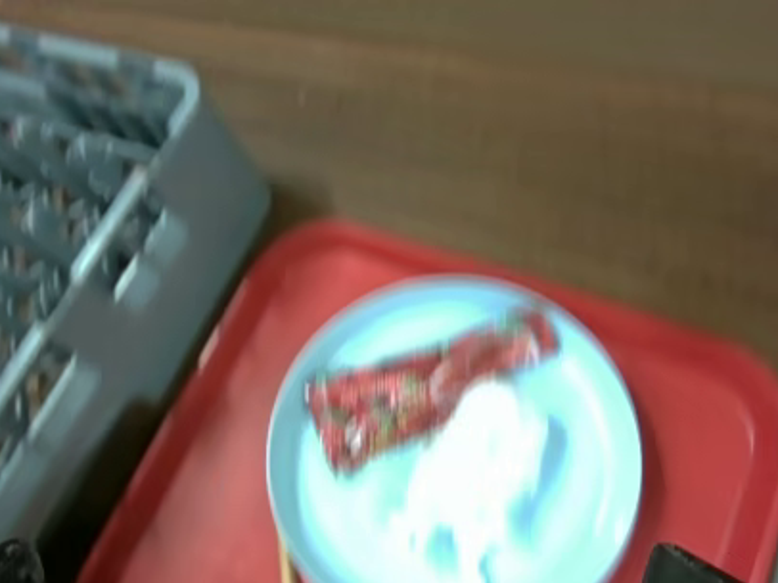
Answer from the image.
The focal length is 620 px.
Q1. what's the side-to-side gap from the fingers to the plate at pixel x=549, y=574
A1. right by 9.4 centimeters

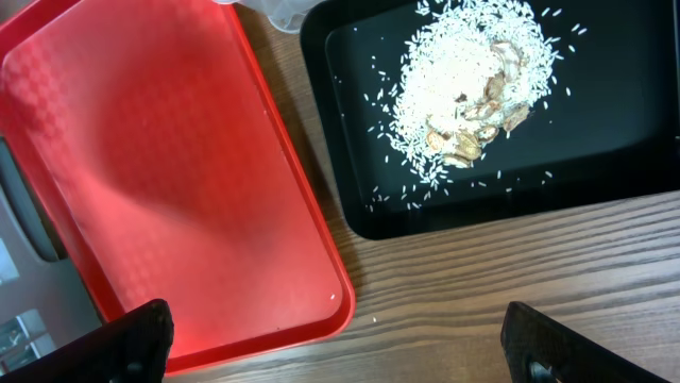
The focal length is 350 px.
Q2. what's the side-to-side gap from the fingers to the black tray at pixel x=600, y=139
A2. right by 20.1 centimeters

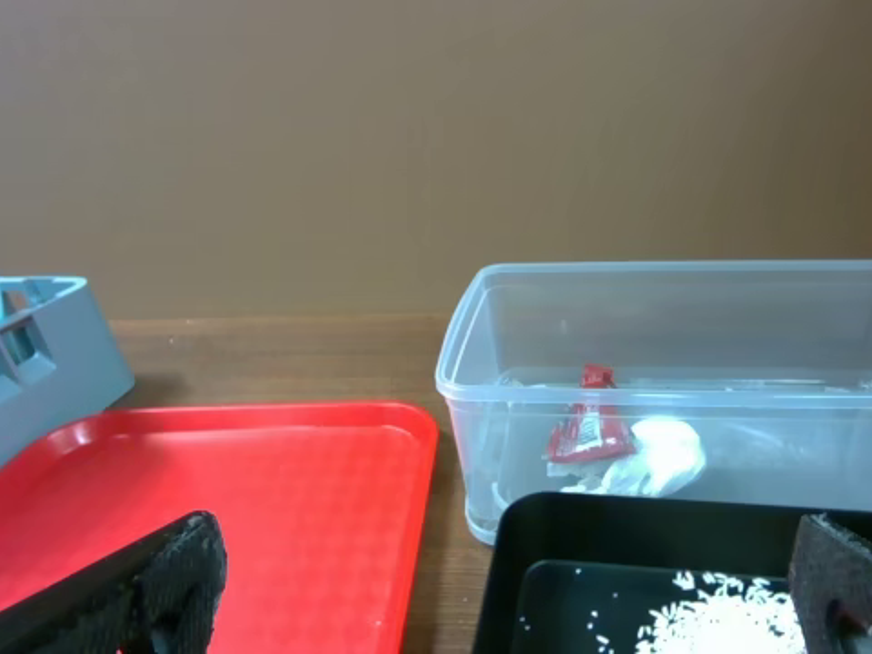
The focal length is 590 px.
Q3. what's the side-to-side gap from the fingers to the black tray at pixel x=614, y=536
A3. right by 5.6 centimeters

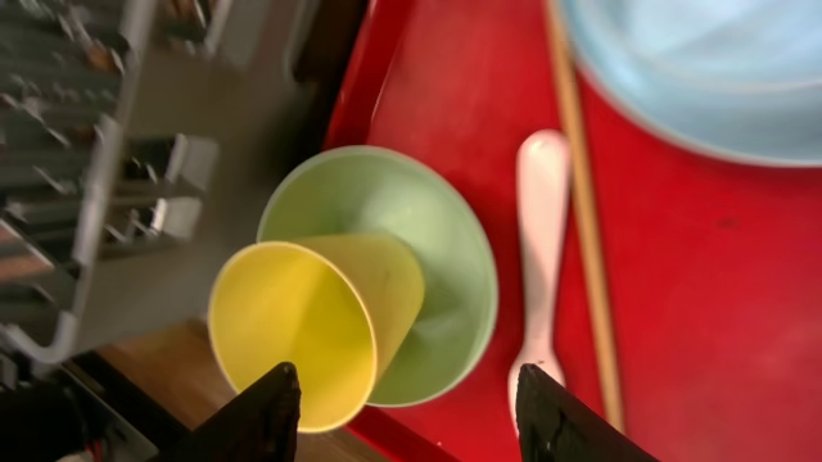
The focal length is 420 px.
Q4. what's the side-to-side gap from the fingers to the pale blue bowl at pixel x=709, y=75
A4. right by 11.8 centimeters

